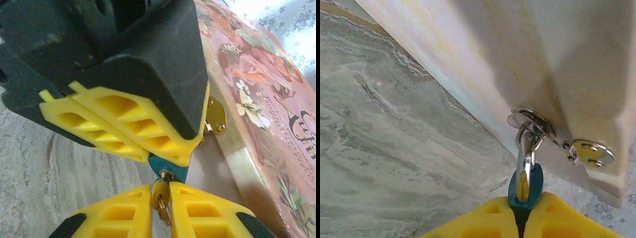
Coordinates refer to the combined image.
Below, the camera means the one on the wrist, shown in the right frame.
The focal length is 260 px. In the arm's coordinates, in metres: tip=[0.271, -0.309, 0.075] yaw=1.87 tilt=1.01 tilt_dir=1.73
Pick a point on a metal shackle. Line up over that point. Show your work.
Metal shackle: pixel (525, 155)
Where the gripper would land: (412, 155)
Offset right in the image ≈ 0.007 m
Offset up in the image ≈ 0.021 m
Image right, in the arm's axes = (cos(yaw), sin(yaw)) = (cos(1.87), sin(1.87)) = (-0.295, 0.956)
Image up, in the arm's axes = (-sin(yaw), cos(yaw)) = (-0.956, -0.295)
Move = offset right * image right + offset up * image up = 0.007 * (-0.295, 0.956) + 0.021 * (-0.956, -0.295) = (-0.022, 0.000) m
New position = tip + move = (0.271, -0.309) + (-0.022, 0.000) = (0.249, -0.309) m
Length of the move = sqrt((-0.022)^2 + 0.000^2) = 0.022 m
Already lined up (within 0.02 m)? 0.022 >= 0.02, so no
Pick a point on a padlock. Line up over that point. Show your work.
Padlock: pixel (526, 187)
Where the gripper would land: (412, 155)
Offset right in the image ≈ 0.000 m
Offset up in the image ≈ 0.015 m (measured parallel to the ground, though from here the point appears below the landing spot)
Image right, in the arm's axes = (cos(yaw), sin(yaw)) = (cos(1.87), sin(1.87)) = (-0.295, 0.956)
Image up, in the arm's axes = (-sin(yaw), cos(yaw)) = (-0.956, -0.295)
Move = offset right * image right + offset up * image up = 0.000 * (-0.295, 0.956) + 0.015 * (-0.956, -0.295) = (-0.014, -0.004) m
New position = tip + move = (0.271, -0.309) + (-0.014, -0.004) = (0.257, -0.313) m
Length of the move = sqrt((-0.014)^2 + (-0.004)^2) = 0.015 m
Already lined up (within 0.02 m)? 0.015 < 0.02, so yes
